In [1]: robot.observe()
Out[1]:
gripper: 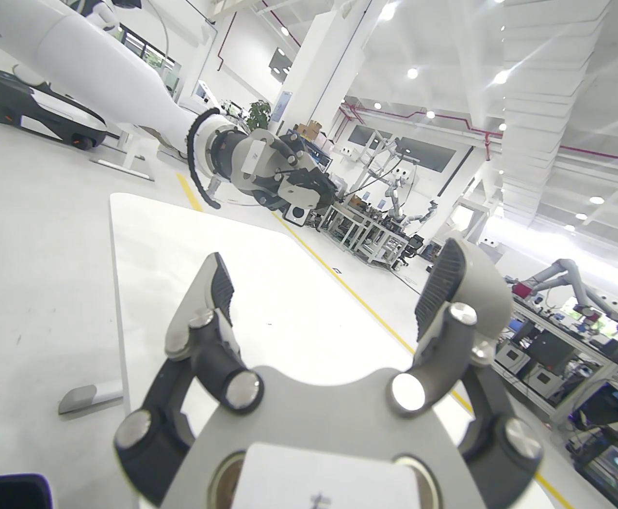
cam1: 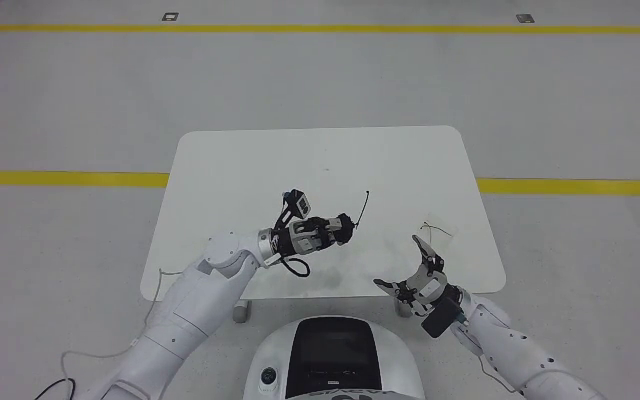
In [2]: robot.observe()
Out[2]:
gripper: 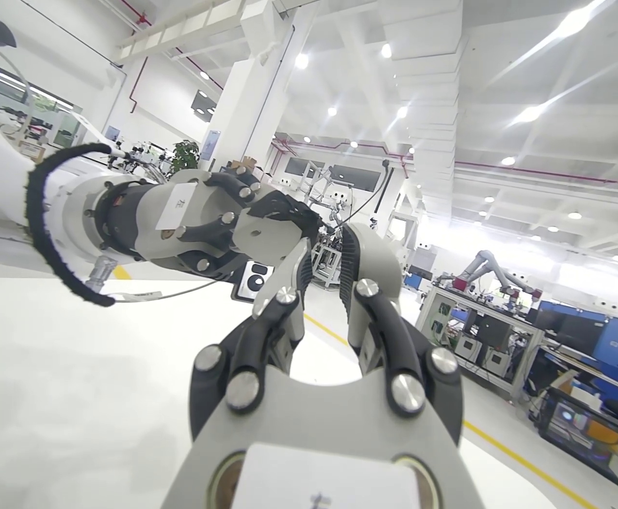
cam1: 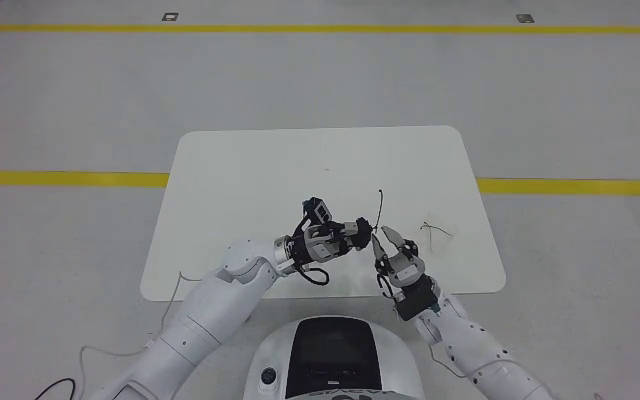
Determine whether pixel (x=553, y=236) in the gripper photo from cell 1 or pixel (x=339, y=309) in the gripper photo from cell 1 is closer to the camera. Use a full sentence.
Looking at pixel (x=553, y=236) in the gripper photo from cell 1 and pixel (x=339, y=309) in the gripper photo from cell 1, what sits nearer the lens is pixel (x=339, y=309) in the gripper photo from cell 1.
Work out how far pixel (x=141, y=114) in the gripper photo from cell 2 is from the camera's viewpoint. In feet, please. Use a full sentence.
Pixel (x=141, y=114) in the gripper photo from cell 2 appears at a camera distance of 21.9 feet.
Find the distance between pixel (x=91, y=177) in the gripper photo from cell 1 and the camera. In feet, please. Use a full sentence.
Pixel (x=91, y=177) in the gripper photo from cell 1 is at a depth of 6.5 feet.
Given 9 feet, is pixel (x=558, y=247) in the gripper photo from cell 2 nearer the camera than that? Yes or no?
No.
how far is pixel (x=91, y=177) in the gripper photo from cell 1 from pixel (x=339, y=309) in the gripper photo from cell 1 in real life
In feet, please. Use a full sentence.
The distance of pixel (x=339, y=309) in the gripper photo from cell 1 from pixel (x=91, y=177) in the gripper photo from cell 1 is about 8.3 feet.
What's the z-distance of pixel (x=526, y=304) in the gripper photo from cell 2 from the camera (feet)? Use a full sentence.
The depth of pixel (x=526, y=304) in the gripper photo from cell 2 is 9.6 feet.
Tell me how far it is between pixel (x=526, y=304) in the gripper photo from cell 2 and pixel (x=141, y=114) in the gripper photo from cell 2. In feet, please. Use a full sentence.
The Euclidean distance from pixel (x=526, y=304) in the gripper photo from cell 2 to pixel (x=141, y=114) in the gripper photo from cell 2 measures 33.7 feet.
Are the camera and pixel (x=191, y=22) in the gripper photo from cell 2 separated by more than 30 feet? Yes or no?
No.
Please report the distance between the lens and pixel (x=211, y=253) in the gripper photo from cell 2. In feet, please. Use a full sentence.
Relative to the camera, pixel (x=211, y=253) in the gripper photo from cell 2 sits at a depth of 0.5 feet.
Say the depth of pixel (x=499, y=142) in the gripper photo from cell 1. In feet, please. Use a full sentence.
The z-distance from the camera to pixel (x=499, y=142) in the gripper photo from cell 1 is 17.6 feet.
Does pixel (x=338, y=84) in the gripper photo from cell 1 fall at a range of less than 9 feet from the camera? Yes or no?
No.
